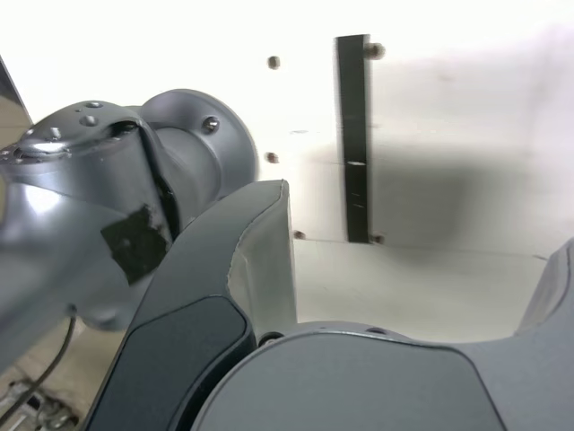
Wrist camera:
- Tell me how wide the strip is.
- 17 mm.
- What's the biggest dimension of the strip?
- 147 mm.
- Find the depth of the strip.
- 236 mm.
